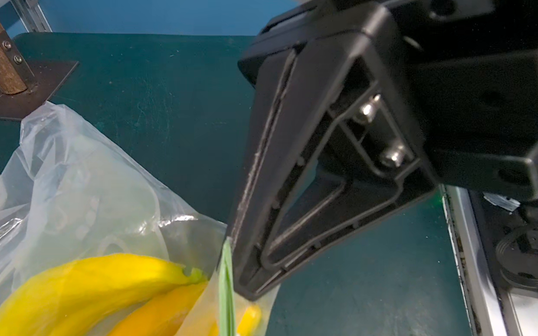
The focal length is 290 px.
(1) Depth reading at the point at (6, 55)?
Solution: About 13 inches.
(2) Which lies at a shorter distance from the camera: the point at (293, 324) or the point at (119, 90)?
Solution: The point at (293, 324).
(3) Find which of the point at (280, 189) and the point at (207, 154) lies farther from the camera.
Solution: The point at (207, 154).
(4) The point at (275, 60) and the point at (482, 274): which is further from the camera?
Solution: The point at (482, 274).
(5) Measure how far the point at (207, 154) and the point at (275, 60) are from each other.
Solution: About 9 inches.
